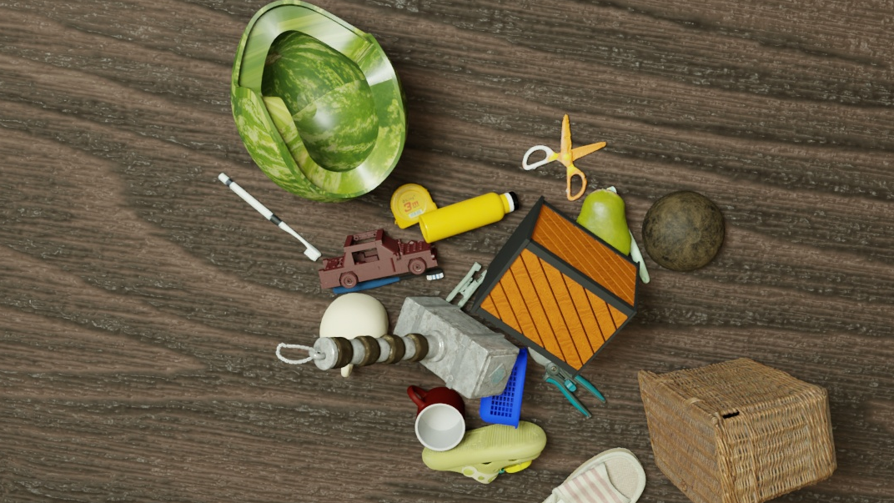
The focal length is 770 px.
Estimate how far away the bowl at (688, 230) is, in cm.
111.8
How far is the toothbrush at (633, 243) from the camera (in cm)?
113.9
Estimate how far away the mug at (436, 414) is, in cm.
114.8
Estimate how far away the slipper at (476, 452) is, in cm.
116.0
